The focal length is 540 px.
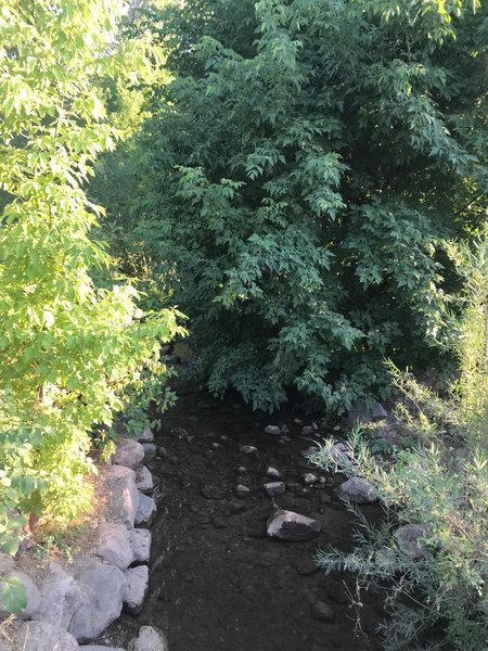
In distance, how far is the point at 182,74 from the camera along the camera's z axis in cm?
734

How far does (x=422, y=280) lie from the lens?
18.7 feet

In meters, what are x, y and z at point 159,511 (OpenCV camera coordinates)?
(-0.81, 1.80, 5.25)

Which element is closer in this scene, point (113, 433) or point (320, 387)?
point (113, 433)

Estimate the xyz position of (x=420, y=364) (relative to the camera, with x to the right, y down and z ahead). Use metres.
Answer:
(2.17, 0.47, 6.66)

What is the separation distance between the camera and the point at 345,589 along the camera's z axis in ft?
14.0

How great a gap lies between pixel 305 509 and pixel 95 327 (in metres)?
3.13

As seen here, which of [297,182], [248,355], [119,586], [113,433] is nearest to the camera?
[119,586]

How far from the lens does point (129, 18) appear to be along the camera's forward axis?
325 inches

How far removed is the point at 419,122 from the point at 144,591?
468 cm

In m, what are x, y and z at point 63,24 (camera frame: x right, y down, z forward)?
(-0.95, -1.58, 2.84)

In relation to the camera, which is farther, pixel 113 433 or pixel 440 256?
pixel 440 256

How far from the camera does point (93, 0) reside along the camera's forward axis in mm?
2832

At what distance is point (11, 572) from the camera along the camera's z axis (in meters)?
3.25

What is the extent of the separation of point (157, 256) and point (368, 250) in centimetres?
252

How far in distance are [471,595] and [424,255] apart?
355 centimetres

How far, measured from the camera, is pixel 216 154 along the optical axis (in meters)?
6.54

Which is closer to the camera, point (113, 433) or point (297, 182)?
point (113, 433)

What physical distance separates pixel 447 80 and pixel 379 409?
12.3 feet

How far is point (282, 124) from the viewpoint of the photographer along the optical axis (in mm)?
5703

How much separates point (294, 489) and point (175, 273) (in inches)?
116

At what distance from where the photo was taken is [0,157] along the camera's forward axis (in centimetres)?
323

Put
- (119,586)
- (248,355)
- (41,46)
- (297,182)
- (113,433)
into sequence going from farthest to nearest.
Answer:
(248,355)
(297,182)
(113,433)
(119,586)
(41,46)
